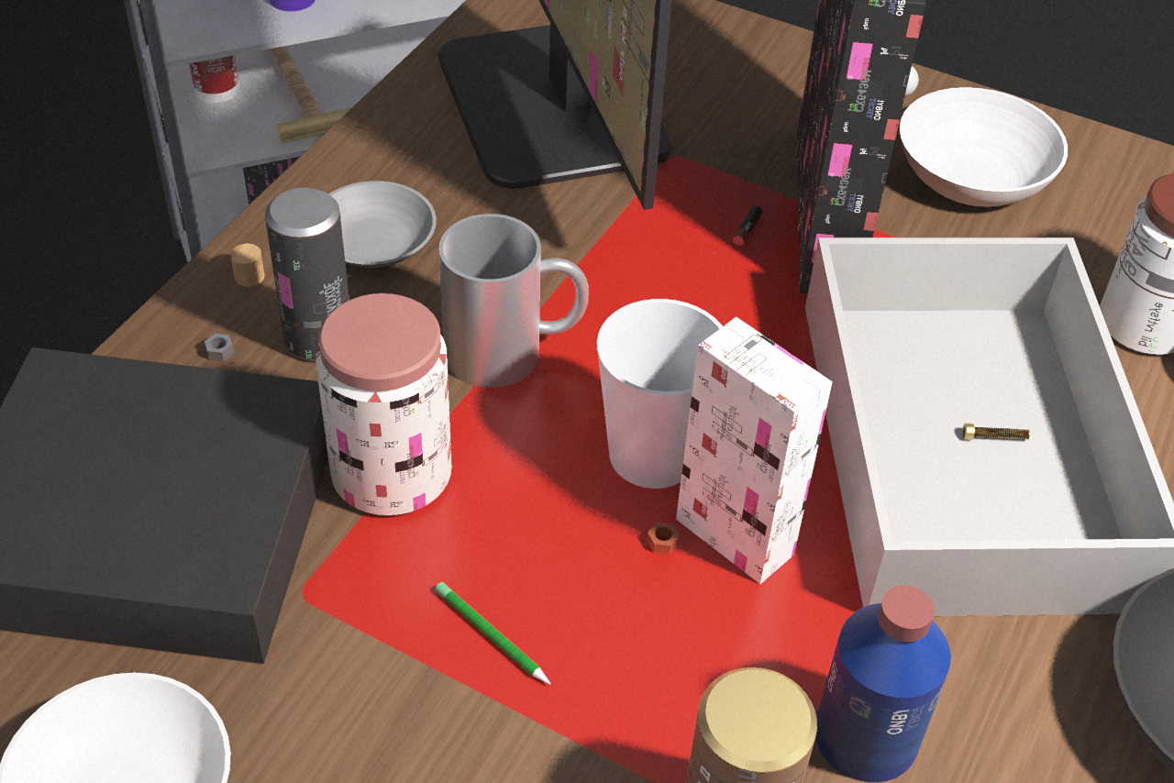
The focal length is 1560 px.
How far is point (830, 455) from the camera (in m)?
1.150
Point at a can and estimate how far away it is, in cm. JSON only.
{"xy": [306, 264], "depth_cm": 111.8}
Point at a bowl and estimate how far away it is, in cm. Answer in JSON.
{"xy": [981, 146], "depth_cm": 139.8}
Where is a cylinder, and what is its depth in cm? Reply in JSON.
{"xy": [248, 264], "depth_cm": 123.3}
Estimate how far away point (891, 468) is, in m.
1.139
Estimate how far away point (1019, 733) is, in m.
0.996
